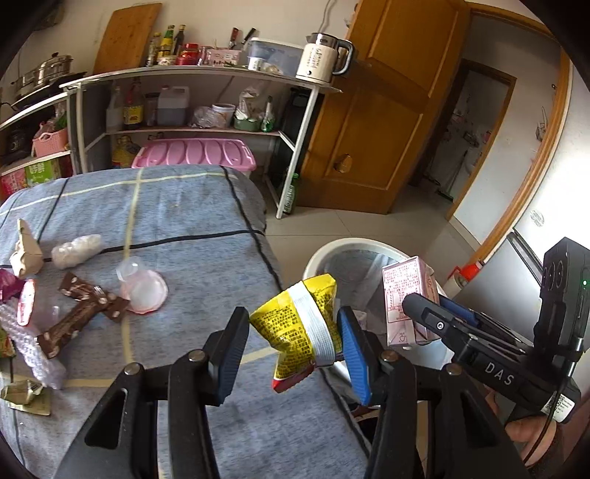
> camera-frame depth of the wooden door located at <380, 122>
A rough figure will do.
The depth is 105 centimetres.
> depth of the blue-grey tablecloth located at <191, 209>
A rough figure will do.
The depth is 29 centimetres.
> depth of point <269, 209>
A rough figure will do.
The depth is 124 centimetres.
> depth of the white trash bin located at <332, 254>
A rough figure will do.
The depth is 31 centimetres.
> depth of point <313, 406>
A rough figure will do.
The depth is 15 centimetres.
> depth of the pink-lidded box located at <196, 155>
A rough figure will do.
The depth is 84 centimetres.
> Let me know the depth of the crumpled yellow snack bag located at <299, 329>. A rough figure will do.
10 centimetres or so.
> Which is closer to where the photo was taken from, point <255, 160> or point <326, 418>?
It's point <326, 418>.
